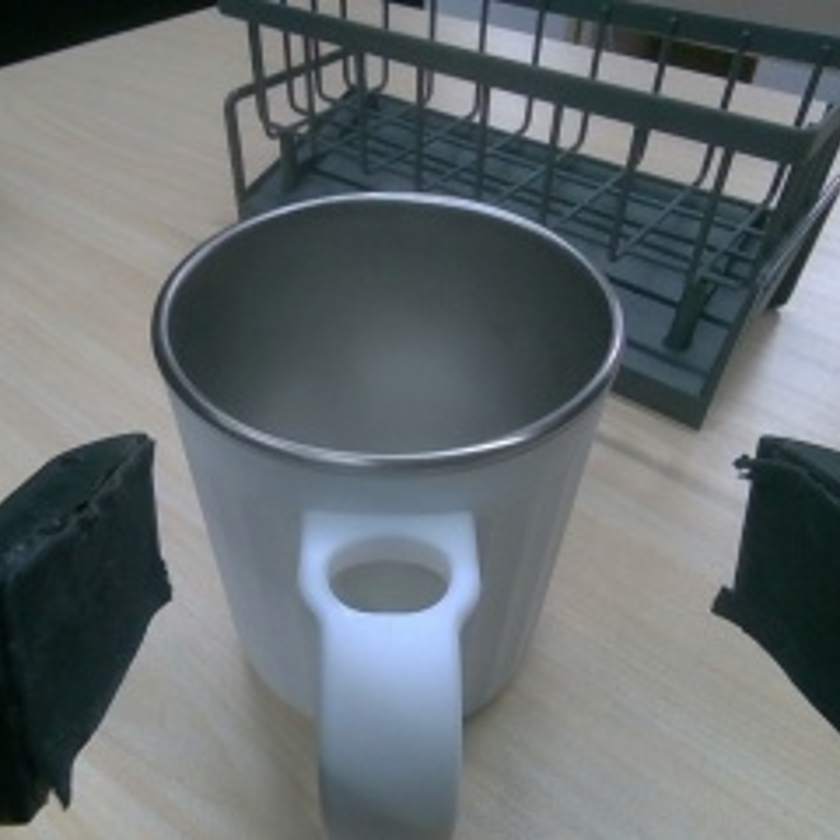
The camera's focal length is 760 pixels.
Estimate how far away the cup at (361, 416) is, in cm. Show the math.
True span ≈ 12.3 cm
Endpoints: (274, 691), (431, 198)
Span in the image = √((431 − 274)² + (691 − 198)²) = 517 px
Distance = focal length × true span ÷ span in the image = 760 × 12.3 ÷ 517 = 18.1 cm
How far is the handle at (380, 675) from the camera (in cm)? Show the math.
True span ≈ 1.9 cm
Endpoints: (320, 675), (460, 675)
Span in the image = 460 − 320 = 140 px
Distance = focal length × true span ÷ span in the image = 760 × 1.9 ÷ 140 = 10.3 cm
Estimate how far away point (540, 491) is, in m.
0.130
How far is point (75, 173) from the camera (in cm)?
40.9
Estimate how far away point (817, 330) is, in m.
0.307
